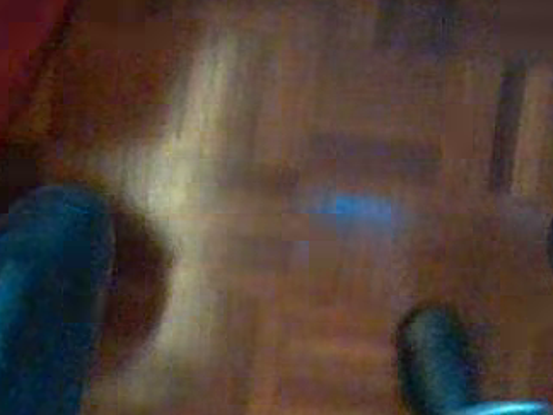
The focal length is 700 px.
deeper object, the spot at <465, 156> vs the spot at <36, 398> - The spot at <465, 156>
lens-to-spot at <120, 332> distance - 66 cm
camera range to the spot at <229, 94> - 64 cm
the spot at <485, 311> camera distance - 66 cm
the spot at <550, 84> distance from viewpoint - 64 cm
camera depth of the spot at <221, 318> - 66 cm
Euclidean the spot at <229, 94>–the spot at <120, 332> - 25 cm
